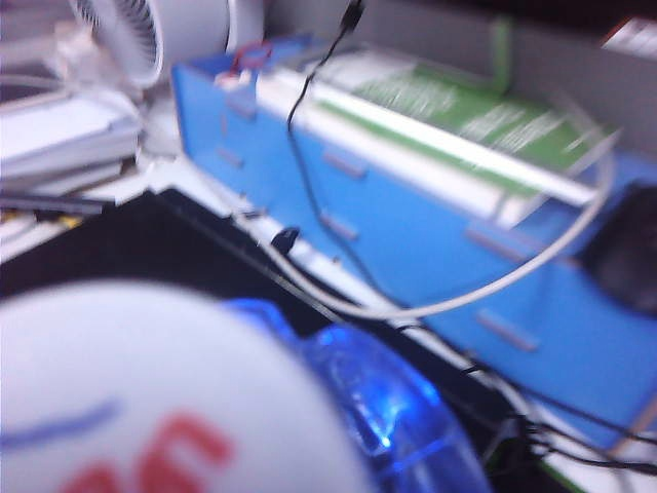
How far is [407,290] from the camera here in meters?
0.354

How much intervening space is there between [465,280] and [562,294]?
0.200ft

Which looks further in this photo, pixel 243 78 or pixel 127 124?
pixel 127 124

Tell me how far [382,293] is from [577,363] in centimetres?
14.7

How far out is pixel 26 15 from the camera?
0.653 metres

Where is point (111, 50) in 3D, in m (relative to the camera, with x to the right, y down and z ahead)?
(-0.286, -0.249, 0.603)

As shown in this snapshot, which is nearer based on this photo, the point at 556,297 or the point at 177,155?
the point at 556,297

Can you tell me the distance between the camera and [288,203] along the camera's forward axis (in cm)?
42.1

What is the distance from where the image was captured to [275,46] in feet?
1.694

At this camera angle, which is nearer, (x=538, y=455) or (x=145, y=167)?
(x=538, y=455)

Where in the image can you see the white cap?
(154,391)

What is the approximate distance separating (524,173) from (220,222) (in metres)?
0.250

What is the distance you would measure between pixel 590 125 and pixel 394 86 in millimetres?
160

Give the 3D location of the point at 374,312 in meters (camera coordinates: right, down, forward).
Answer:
(0.029, 0.049, 0.340)

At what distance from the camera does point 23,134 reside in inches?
20.52

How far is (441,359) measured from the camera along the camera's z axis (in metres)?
0.315

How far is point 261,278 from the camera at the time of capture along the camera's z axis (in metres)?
0.359

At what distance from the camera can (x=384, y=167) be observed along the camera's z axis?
13.01 inches
